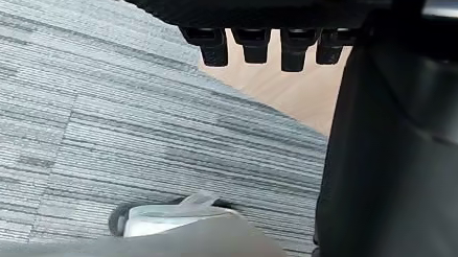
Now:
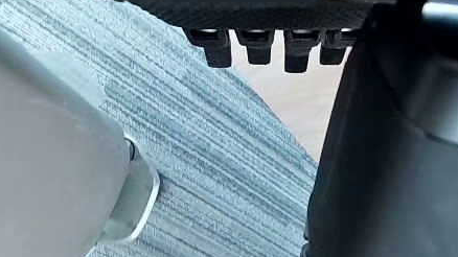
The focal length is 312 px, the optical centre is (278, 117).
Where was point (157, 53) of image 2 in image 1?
[190, 111]
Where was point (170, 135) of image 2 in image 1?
[226, 170]
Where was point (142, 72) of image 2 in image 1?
[186, 131]
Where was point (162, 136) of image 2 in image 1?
[221, 173]
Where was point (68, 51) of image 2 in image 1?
[127, 139]
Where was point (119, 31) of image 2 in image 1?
[156, 107]
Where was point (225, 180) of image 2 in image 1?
[282, 188]
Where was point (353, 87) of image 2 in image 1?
on the gripper
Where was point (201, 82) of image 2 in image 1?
[232, 118]
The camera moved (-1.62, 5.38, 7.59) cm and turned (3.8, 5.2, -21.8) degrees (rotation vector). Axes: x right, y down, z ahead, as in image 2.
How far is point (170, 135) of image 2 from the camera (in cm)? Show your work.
Match in image 1: (226, 170)
Lens distortion: small
With the camera's turn undone = (226, 170) rotated by (-3.8, -5.2, 21.8) degrees = (176, 163)
Parallax in y = 163 - 135 = 28 px
Pixels from centre = 163 - 117 = 46 px
Depth = (focal length · move down - pixels from centre · move ahead) / parallax = (312 · 5.38 - 46 · 7.59) / 28 = (1678.56 - 349.14) / 28 = 1329.42 / 28 = 47.5 cm
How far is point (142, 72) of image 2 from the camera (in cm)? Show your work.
Match in image 1: (186, 131)
Lens distortion: small
With the camera's turn undone = (186, 131) rotated by (-3.8, -5.2, 21.8) degrees = (152, 110)
Parallax in y = 110 - 72 = 38 px
Pixels from centre = 110 - 117 = -7 px
Depth = (focal length · move down - pixels from centre · move ahead) / parallax = (312 · 5.38 - (-7) · 7.59) / 38 = (1678.56 - (-53.13)) / 38 = 1731.69 / 38 = 45.6 cm
